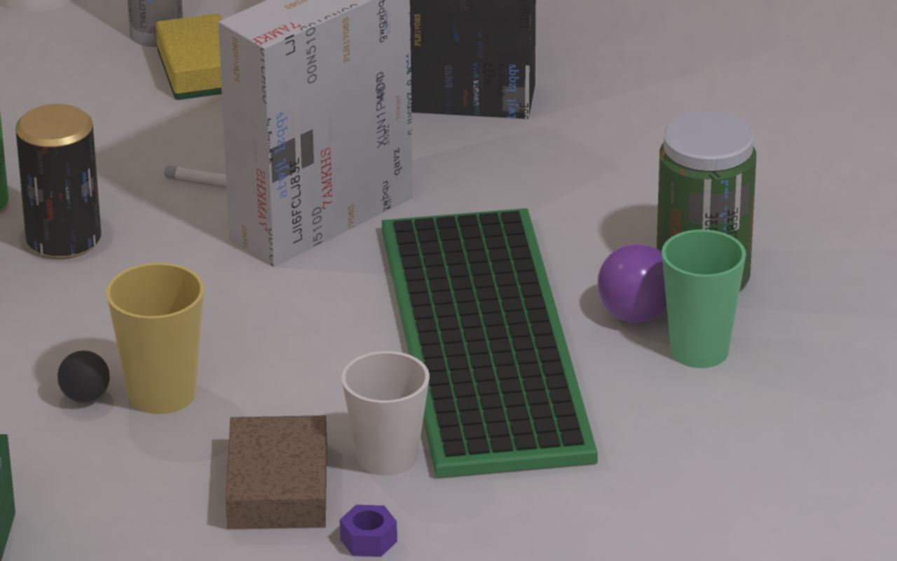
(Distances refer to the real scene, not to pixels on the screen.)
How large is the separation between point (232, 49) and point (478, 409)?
0.379m

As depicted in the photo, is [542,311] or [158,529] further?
[542,311]

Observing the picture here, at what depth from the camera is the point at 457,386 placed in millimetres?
2805

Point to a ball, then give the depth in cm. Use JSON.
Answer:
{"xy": [633, 283], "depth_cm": 286.3}

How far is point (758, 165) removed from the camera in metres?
3.109

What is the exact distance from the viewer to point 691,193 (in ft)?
9.411

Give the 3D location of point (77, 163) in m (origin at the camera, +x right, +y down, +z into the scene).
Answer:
(-0.317, -0.100, 2.941)

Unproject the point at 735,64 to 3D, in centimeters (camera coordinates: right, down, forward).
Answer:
(27.1, -20.4, 325.4)

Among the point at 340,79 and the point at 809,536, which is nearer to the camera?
the point at 809,536

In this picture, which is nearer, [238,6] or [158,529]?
[158,529]

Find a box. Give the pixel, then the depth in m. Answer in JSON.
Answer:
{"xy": [277, 472], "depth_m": 2.692}

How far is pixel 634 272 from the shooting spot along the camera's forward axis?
9.396ft

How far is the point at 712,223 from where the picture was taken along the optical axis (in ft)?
9.453

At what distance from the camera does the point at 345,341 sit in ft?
9.473

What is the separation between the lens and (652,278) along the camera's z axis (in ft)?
9.400

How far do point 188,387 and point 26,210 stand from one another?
0.276m

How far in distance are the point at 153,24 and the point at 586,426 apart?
738 millimetres

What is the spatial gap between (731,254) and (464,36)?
41.9 centimetres

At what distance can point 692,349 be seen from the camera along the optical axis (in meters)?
2.840
